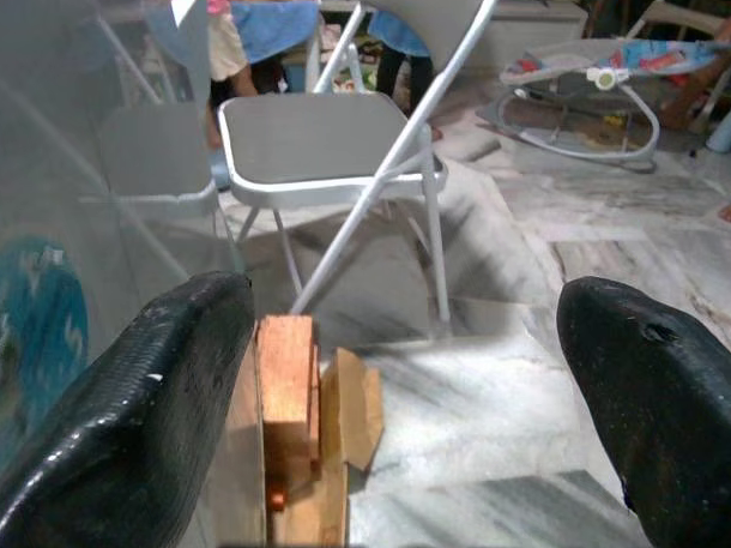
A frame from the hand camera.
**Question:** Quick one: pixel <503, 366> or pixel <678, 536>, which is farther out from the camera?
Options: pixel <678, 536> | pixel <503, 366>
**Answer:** pixel <503, 366>

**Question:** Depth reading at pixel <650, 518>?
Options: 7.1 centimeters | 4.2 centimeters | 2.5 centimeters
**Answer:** 7.1 centimeters

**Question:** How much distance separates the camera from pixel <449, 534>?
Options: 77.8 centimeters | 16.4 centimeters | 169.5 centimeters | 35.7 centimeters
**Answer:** 77.8 centimeters

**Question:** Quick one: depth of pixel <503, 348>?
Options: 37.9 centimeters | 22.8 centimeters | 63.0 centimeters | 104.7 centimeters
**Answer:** 104.7 centimeters

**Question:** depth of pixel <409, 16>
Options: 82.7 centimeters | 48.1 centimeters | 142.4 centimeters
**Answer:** 82.7 centimeters

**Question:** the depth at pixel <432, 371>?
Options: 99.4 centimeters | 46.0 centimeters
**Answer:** 99.4 centimeters

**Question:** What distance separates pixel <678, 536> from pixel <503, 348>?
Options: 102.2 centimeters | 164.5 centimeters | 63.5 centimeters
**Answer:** 102.2 centimeters

